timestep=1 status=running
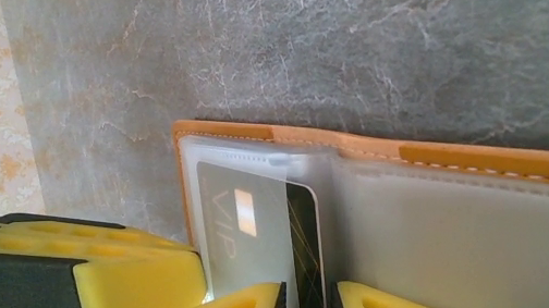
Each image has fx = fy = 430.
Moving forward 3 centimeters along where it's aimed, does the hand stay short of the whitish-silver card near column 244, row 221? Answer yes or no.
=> no
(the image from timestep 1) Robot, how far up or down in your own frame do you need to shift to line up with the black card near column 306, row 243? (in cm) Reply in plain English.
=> Aligning the fingers with the black card near column 306, row 243, as seen in the wrist camera, takes a vertical move of 1.4 centimeters up.
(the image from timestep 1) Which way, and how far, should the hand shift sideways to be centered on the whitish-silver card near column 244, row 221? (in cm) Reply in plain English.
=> Taken left-right from the claw, the whitish-silver card near column 244, row 221 is located 1.7 centimeters left.
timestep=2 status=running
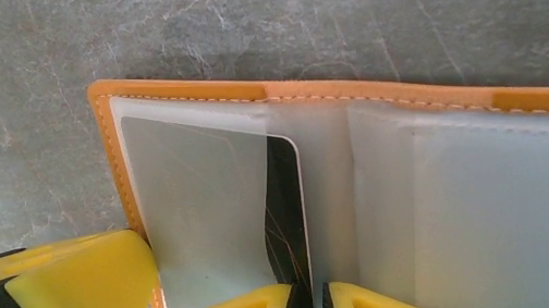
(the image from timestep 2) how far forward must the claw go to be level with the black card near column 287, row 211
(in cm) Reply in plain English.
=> The gripper's remaining advance to be level with the black card near column 287, row 211 is 1.3 centimeters.
